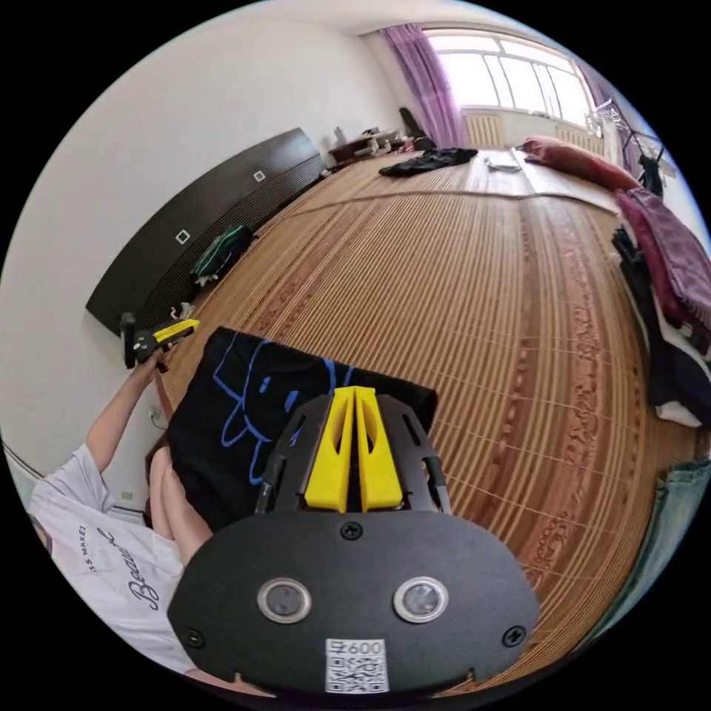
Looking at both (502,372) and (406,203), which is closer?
(502,372)

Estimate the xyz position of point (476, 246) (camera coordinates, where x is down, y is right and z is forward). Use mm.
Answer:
(-300, 308, 429)

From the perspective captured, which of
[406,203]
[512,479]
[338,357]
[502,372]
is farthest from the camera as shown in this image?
[406,203]

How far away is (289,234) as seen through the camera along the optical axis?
0.94 metres

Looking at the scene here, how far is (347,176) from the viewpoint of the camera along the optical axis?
1285 millimetres

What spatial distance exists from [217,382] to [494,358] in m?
0.70

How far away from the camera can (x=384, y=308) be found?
1.458 feet

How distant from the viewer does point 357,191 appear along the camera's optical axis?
37.07 inches

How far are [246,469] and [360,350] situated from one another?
0.35 metres

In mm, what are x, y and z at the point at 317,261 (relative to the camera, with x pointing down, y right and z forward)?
(-352, -130, 657)

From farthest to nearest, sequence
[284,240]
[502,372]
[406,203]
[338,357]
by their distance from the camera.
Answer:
[284,240] → [406,203] → [338,357] → [502,372]

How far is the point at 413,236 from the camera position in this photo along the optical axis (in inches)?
20.98

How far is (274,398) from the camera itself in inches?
16.99

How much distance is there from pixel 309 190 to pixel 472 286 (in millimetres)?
2005

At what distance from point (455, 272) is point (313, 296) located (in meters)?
0.38

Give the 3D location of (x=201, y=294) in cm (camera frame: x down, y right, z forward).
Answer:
(-47.2, -103.4, 112.4)

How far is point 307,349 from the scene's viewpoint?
18.50 inches

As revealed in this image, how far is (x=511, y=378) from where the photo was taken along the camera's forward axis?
0.909ft

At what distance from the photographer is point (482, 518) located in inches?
8.13

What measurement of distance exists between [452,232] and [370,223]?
323 millimetres

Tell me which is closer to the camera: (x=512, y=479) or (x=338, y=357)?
(x=512, y=479)

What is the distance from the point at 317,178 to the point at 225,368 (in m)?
2.39

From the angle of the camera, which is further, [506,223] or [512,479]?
[506,223]
